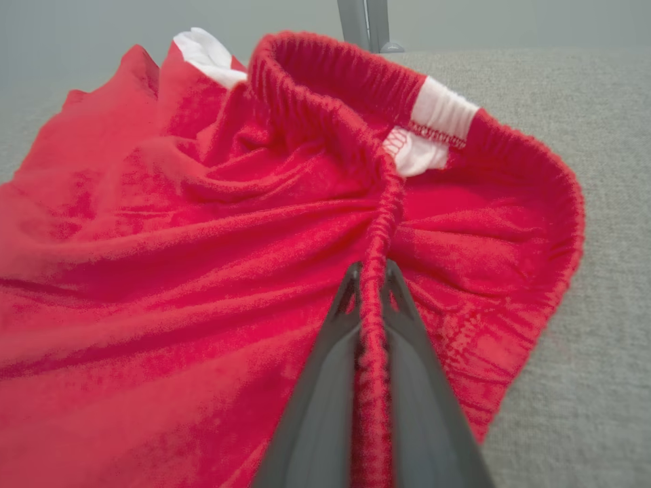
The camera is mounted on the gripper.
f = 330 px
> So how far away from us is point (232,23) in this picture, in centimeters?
54.8 cm.
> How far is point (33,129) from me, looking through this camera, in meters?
0.259 m.
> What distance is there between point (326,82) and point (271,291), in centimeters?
7.3 cm.
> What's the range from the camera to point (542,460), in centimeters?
7.7 cm.
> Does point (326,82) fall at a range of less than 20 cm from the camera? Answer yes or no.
Yes.
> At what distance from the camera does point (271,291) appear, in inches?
4.3 in.
